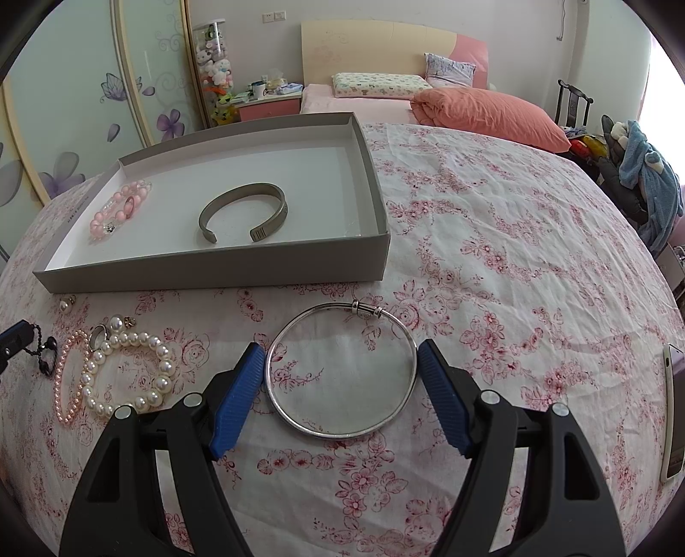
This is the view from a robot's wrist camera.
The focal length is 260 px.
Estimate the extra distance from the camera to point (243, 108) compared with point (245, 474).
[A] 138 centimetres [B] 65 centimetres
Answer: [A]
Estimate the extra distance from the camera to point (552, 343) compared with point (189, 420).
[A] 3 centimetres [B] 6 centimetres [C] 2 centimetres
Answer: [B]
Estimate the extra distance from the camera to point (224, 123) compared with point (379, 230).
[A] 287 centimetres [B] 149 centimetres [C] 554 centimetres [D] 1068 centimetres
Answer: [B]
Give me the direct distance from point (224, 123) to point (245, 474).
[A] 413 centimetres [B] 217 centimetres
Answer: [B]
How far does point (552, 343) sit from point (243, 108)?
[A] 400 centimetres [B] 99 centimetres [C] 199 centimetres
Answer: [C]
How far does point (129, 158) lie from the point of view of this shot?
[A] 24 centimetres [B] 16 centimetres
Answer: [A]
